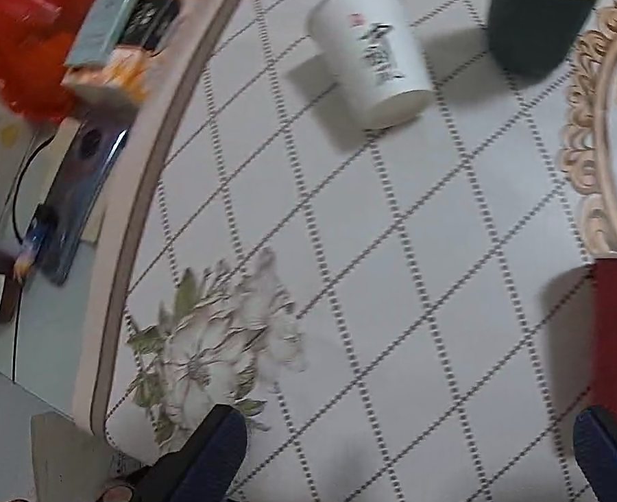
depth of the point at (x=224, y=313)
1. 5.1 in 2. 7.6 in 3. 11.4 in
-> 3. 11.4 in
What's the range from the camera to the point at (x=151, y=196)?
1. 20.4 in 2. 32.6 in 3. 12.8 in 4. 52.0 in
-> 3. 12.8 in
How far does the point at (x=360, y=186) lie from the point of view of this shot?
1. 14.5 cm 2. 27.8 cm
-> 2. 27.8 cm
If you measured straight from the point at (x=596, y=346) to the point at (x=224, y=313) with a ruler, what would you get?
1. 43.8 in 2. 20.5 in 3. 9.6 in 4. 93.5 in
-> 3. 9.6 in
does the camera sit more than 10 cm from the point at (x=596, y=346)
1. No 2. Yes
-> 2. Yes
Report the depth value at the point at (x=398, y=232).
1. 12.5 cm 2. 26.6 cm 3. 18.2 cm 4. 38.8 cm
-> 2. 26.6 cm
